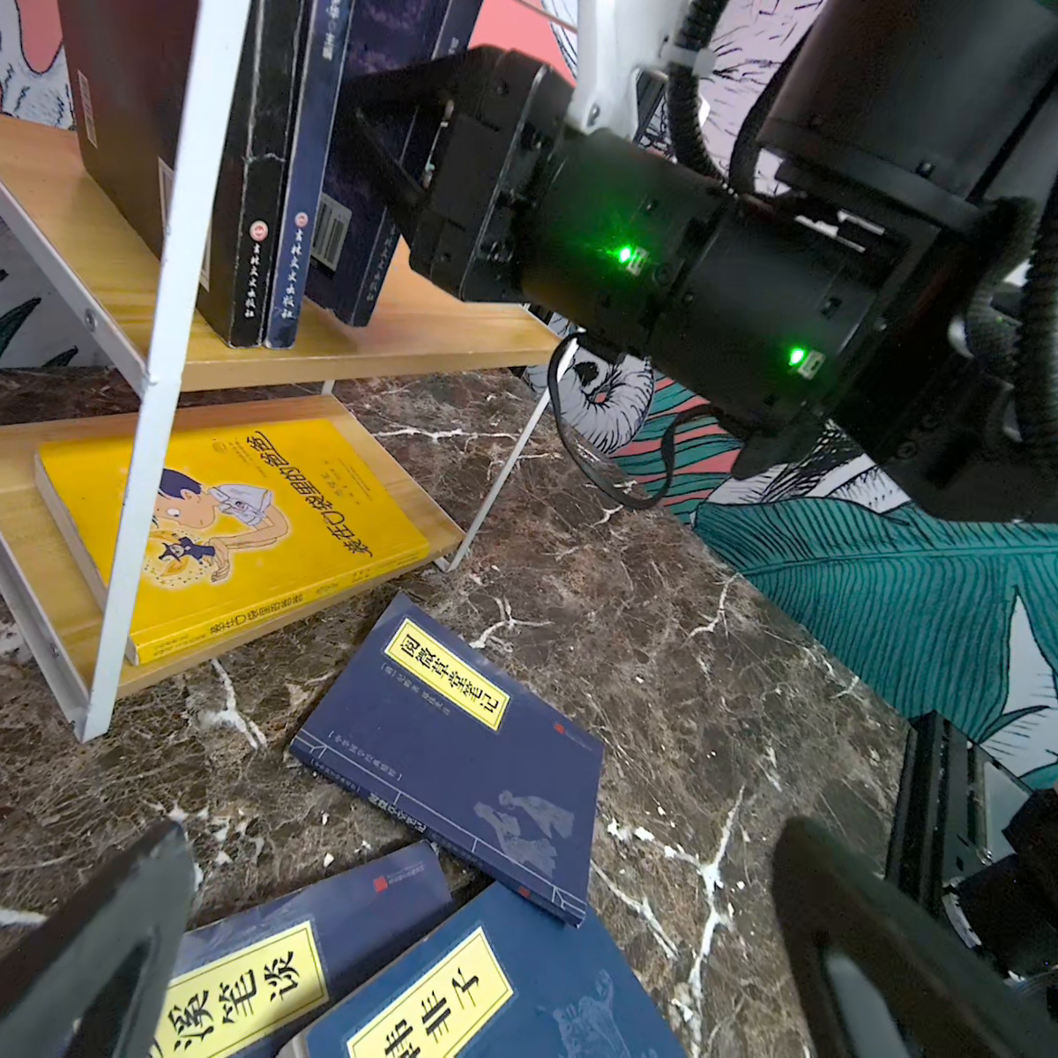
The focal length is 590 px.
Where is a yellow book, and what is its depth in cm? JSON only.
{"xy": [279, 523], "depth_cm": 39.8}
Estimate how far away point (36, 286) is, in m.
0.460
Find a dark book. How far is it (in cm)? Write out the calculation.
Location: (427, 729)
Edge pixels: (344, 671), (590, 849)
Apparent span = sqrt((590 - 344)**2 + (849 - 671)**2) = 304 px
Actual span ~ 18.3 cm
Distance = focal length * actual span / apparent span = 590 * 18.3 / 304 = 35.5 cm
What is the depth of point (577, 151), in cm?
18.9
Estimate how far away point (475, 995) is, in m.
0.277
